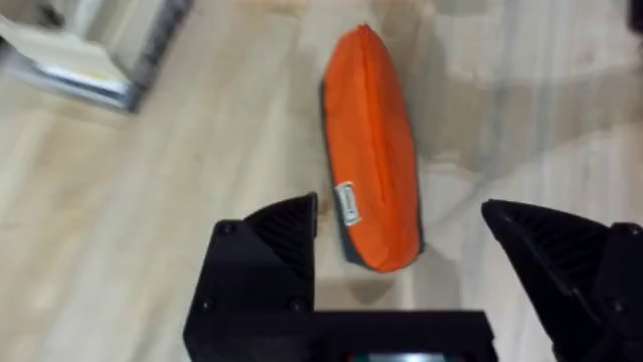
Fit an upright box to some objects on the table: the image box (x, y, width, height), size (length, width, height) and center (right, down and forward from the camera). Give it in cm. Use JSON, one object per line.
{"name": "orange pencil case", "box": [322, 25, 100, 247], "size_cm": [21.3, 7.8, 9.2], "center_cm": [4.7, -2.6, 34.5]}

